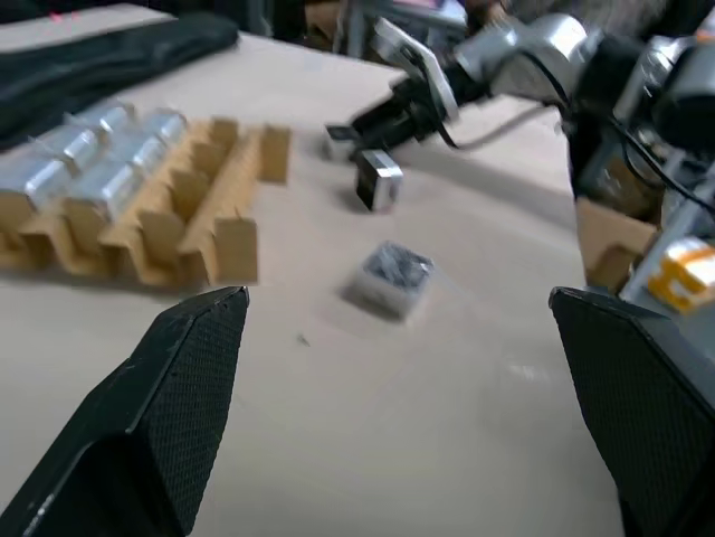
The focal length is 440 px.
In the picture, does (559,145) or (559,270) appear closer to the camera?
(559,270)

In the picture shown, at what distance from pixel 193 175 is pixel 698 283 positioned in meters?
1.596

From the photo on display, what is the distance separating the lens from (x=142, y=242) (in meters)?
0.262

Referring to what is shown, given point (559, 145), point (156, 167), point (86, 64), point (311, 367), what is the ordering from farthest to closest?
point (559, 145)
point (86, 64)
point (156, 167)
point (311, 367)

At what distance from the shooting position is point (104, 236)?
25.0 centimetres

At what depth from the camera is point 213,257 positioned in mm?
266

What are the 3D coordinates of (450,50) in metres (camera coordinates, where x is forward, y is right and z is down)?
(0.417, 0.090, -0.210)

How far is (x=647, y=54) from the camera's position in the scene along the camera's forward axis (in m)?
0.343

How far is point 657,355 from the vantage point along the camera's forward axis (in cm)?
6.7

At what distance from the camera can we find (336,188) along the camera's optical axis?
39.3cm

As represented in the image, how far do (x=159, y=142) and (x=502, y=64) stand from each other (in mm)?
304

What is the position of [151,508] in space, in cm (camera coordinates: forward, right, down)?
(6.3, -3.0, 3.4)

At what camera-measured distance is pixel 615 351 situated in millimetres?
78

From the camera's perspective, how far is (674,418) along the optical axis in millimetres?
63

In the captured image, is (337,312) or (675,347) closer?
(675,347)

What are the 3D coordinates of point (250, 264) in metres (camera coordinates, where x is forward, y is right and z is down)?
(0.278, -0.067, -0.004)

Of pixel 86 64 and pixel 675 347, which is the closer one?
pixel 675 347

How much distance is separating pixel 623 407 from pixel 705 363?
1.5 cm

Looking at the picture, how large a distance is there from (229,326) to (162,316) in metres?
0.017

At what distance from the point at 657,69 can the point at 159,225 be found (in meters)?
0.384

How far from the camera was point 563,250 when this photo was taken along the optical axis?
1.217ft

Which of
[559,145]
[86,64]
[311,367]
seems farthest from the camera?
[559,145]

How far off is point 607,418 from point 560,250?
1.050ft
